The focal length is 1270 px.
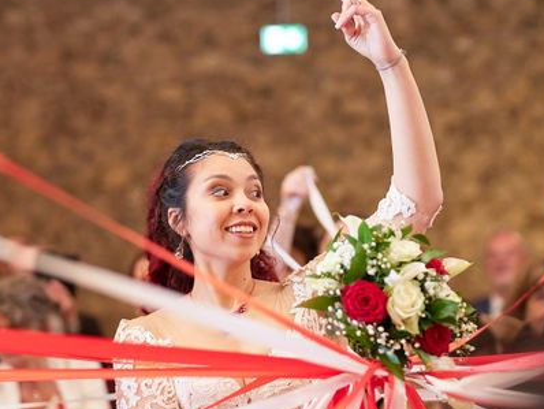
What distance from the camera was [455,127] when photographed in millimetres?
9002

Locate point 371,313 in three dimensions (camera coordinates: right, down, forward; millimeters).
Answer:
(197, 218, 2547)

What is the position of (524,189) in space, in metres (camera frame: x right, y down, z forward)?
(1.75, -0.10, 8.97)

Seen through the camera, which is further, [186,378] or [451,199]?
[451,199]

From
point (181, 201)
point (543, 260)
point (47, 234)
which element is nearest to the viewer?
point (181, 201)

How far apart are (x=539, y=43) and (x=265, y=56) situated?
6.30ft

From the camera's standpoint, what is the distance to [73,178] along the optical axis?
29.2ft

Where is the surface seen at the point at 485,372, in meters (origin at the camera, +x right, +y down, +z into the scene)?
(0.45, 0.35, 2.67)

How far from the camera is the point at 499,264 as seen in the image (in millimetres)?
5666

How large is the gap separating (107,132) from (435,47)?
2386 millimetres

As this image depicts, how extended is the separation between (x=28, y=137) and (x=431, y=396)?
656cm

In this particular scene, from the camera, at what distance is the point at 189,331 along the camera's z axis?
9.72 ft

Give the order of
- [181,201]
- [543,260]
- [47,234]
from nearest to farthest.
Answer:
[181,201]
[543,260]
[47,234]

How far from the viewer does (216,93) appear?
9.07 meters

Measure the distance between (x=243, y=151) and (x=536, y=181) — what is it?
6.13 meters

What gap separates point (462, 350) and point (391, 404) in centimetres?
36

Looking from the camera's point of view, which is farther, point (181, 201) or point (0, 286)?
point (0, 286)

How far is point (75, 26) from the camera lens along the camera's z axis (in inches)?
353

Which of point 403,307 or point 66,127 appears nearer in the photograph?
point 403,307

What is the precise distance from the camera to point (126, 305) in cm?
855

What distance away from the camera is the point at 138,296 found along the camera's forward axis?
2.35 meters

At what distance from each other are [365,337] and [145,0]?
6770 mm

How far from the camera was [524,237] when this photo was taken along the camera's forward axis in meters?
8.90
